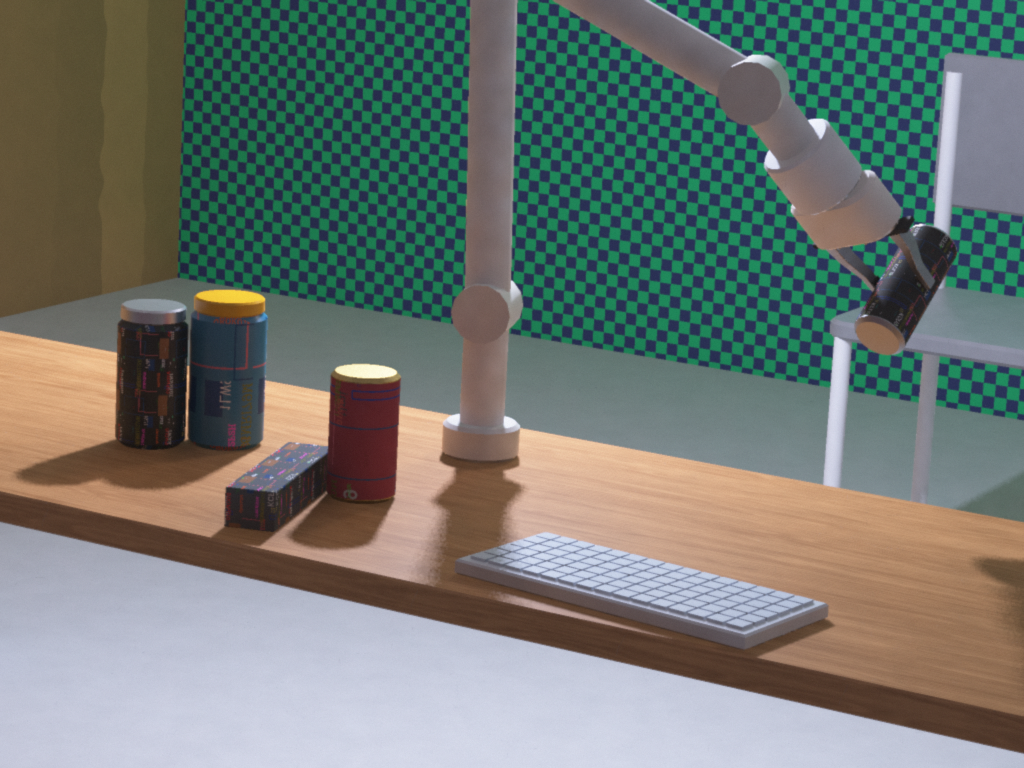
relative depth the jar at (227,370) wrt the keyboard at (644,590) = 0.44 m.
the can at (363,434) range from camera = 2.81 m.
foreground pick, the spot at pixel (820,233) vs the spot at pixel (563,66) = The spot at pixel (820,233).
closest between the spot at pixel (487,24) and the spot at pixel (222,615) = The spot at pixel (487,24).
